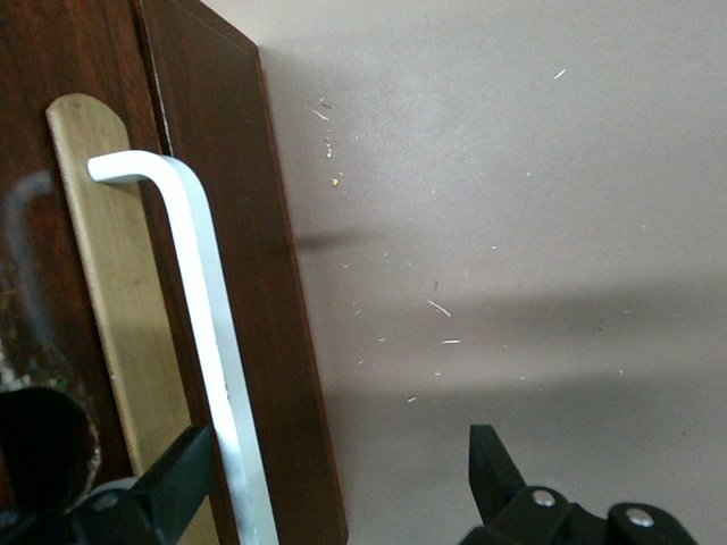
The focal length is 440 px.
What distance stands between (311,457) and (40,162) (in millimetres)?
214

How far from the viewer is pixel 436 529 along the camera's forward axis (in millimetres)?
301

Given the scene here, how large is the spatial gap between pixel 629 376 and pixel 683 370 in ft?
0.09

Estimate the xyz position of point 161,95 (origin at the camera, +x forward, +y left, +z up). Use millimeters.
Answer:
(175, 82, 73)

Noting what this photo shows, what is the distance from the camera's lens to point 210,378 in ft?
0.45

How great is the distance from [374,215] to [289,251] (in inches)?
2.34

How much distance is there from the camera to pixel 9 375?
0.350 feet

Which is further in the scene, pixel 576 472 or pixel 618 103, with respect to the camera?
pixel 576 472

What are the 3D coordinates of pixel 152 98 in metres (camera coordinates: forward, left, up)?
(0.170, 0.083, 0.070)

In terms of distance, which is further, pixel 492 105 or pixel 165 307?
pixel 492 105

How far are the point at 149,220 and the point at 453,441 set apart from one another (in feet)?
0.75

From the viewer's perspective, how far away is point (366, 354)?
293mm

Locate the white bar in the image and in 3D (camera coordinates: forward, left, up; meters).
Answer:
[215, 363], at (0.136, 0.047, -0.027)

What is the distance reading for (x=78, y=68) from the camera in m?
0.14

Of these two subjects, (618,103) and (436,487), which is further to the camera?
(436,487)

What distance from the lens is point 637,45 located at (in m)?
0.23

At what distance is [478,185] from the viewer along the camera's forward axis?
26.2 centimetres

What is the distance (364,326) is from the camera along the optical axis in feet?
0.95
